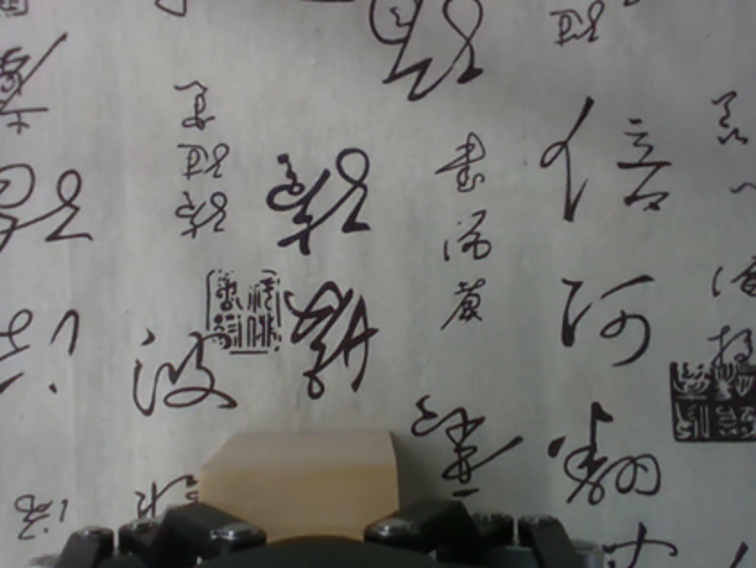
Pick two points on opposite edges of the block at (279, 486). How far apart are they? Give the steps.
Actual size: about 5.9 cm
Edge pixels: (199, 489), (396, 484)
Size in the image = sqrt((396 - 199)^2 + (489 - 484)^2) = 197 px
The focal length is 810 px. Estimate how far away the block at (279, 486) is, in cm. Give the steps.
Distance from the camera = focal length * actual size / size in the image = 810 * 5.9 / 197 = 24.3 cm
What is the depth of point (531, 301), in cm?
29.9
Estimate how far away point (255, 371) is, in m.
0.302
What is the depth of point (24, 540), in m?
0.304
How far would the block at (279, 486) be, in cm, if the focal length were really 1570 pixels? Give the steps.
Distance from the camera = focal length * actual size / size in the image = 1570 * 5.9 / 197 = 47.0 cm
